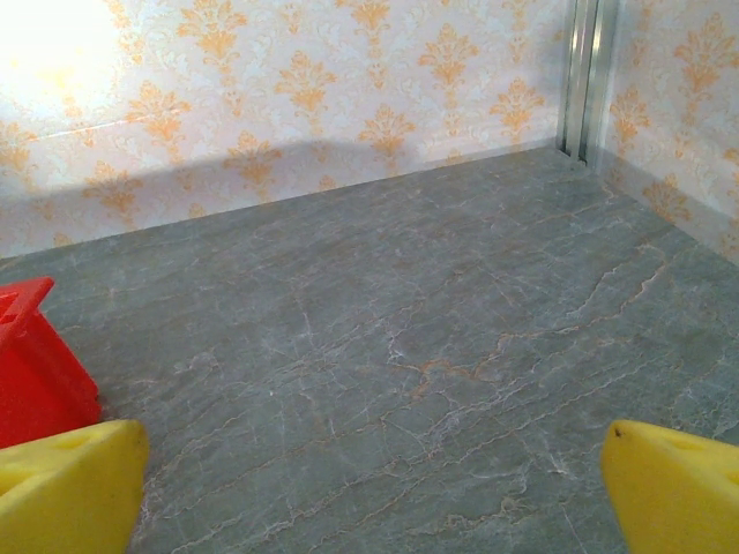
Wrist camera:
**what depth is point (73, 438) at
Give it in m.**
0.082 meters from the camera.

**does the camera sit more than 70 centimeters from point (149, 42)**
No

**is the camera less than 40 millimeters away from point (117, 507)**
No

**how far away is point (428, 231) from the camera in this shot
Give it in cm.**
The camera is 36.7 centimeters from point (428, 231).

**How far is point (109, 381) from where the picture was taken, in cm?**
I'd estimate 27.6 centimeters.

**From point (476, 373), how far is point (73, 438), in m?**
It's about 0.195 meters.

